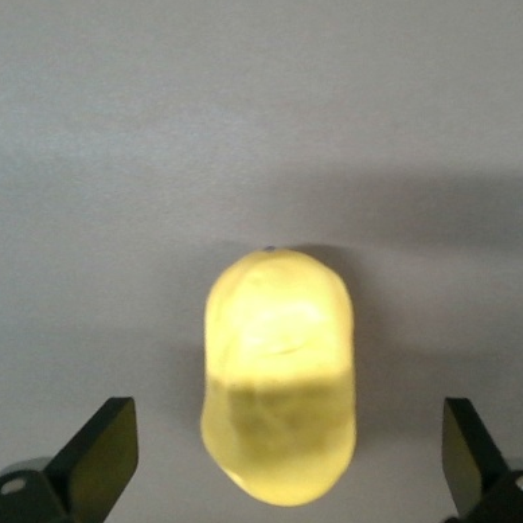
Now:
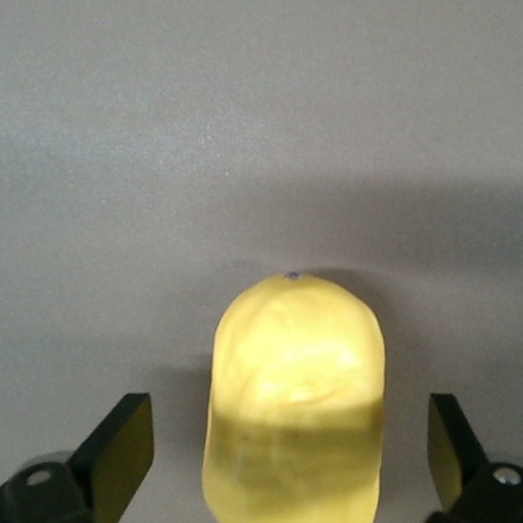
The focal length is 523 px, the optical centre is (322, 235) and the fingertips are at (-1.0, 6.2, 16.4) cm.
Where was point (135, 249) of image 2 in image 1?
[136, 236]
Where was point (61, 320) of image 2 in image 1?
[73, 302]
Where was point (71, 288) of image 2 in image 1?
[82, 273]
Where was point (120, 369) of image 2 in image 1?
[123, 345]
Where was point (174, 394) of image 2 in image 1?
[175, 363]
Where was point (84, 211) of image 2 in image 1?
[90, 205]
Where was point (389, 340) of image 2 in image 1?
[367, 308]
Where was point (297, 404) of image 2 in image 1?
[275, 354]
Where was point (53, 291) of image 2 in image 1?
[66, 276]
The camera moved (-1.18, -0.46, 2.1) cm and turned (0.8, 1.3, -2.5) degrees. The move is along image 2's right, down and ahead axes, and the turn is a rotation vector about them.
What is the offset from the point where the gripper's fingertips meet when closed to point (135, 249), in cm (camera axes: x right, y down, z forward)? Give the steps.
In image 1: (136, 236)
Lens distortion: small
With the camera's turn undone = (136, 236) rotated by (-0.8, -1.3, 2.5) degrees = (122, 235)
Shift in y = 235 − 249 = -14 px
Pixels from centre = 235 − 235 = 0 px
Depth = (focal length × move down − pixels from centre × move ahead) ÷ shift = (523 × (-0.46) − 0 × 2.1) ÷ (-14) = (-240.58 − 0) ÷ (-14) = -240.58 ÷ (-14) = 17.2 cm
Right of the camera = (x − centre x) × depth ÷ focal length = (135 − 322) × 17.2 ÷ 523 = -6.1 cm
Down from the camera = (y − centre y) × depth ÷ focal length = (249 − 235) × 17.2 ÷ 523 = 0.5 cm
From the fingertips = (right, down, depth) − fingertips = (-6.1, 0.5, 17.2) − (-1.0, 6.2, 16.4) = (-5.1, -5.7, 0.8) cm
Would closing now pinch that exact spot? no
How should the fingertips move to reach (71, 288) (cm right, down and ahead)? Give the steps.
In image 1: (82, 273)
Lens distortion: small
With the camera's turn undone = (82, 273) rotated by (-0.8, -1.3, 2.5) degrees = (66, 270)
Shift in y = 270 − 288 = -18 px
Pixels from centre = 270 − 235 = 35 px
Depth = (focal length × move down − pixels from centre × move ahead) ÷ shift = (523 × (-0.46) − 35 × 2.1) ÷ (-18) = (-240.58 − 73.5) ÷ (-18) = -314.08 ÷ (-18) = 17.4 cm
Right of the camera = (x − centre x) × depth ÷ focal length = (71 − 322) × 17.4 ÷ 523 = -8.4 cm
Down from the camera = (y − centre y) × depth ÷ focal length = (288 − 235) × 17.4 ÷ 523 = 1.8 cm
From the fingertips = (right, down, depth) − fingertips = (-8.4, 1.8, 17.4) − (-1.0, 6.2, 16.4) = (-7.4, -4.4, 1.0) cm
Would closing now pinch that exact spot? no
